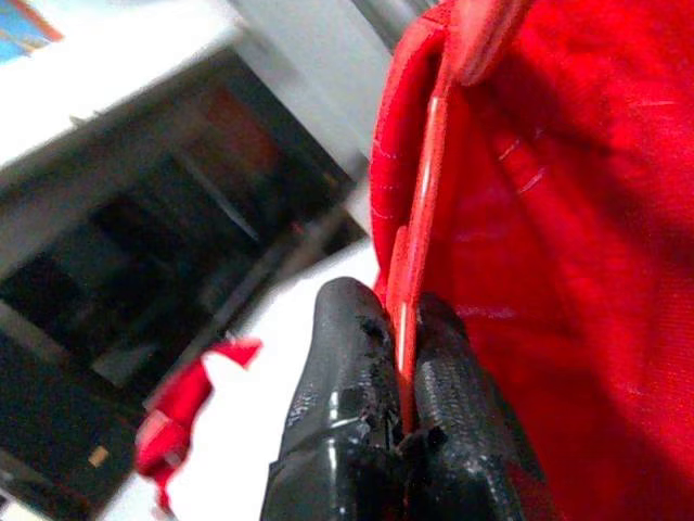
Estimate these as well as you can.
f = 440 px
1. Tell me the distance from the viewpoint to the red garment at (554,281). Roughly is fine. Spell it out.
Twelve centimetres.
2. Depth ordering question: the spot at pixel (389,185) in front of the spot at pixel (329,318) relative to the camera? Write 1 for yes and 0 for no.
0
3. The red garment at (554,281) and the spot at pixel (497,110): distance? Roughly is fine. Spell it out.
Five centimetres.
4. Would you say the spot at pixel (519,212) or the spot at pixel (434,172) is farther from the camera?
The spot at pixel (519,212).
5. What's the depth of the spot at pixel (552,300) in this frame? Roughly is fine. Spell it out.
Twelve centimetres.
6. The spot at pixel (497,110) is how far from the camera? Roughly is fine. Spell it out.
Eleven centimetres.
